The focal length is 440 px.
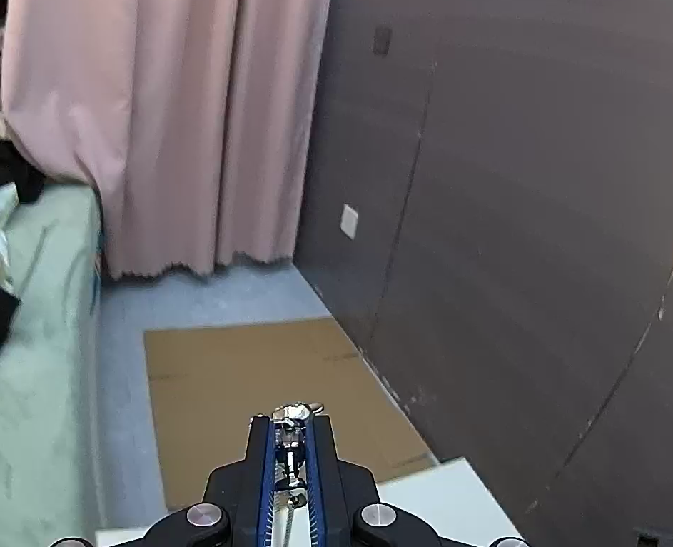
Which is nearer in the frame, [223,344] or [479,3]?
[479,3]

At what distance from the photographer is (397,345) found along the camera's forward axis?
3.976 feet

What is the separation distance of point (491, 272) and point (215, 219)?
3.243ft

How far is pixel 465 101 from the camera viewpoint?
0.931m

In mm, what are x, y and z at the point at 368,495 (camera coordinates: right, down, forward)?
(8, 48, 87)

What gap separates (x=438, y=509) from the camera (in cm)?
42.5

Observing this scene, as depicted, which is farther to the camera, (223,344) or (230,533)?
(223,344)

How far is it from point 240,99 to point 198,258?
596mm

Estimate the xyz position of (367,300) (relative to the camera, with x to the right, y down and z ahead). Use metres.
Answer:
(0.097, 0.082, 1.353)

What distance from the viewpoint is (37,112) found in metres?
0.985

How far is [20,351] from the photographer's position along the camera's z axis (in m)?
0.506

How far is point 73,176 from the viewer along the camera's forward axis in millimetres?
1108

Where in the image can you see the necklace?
(292, 455)

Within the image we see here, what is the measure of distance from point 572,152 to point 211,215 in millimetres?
1173

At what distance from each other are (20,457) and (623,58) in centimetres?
103.6

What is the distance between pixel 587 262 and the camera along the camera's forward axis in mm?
684

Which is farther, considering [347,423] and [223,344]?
[223,344]

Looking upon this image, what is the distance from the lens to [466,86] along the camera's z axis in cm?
92.4
